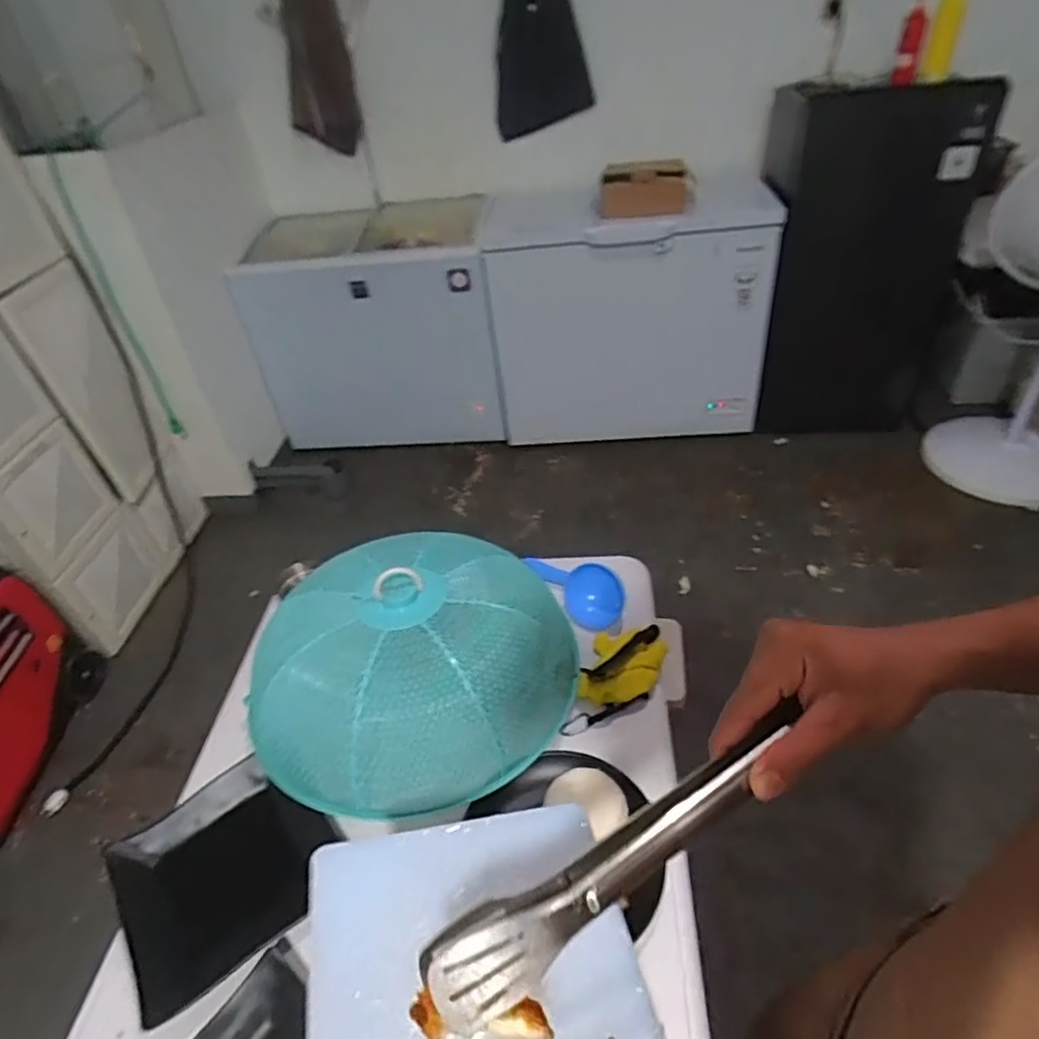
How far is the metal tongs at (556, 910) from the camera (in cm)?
33.4
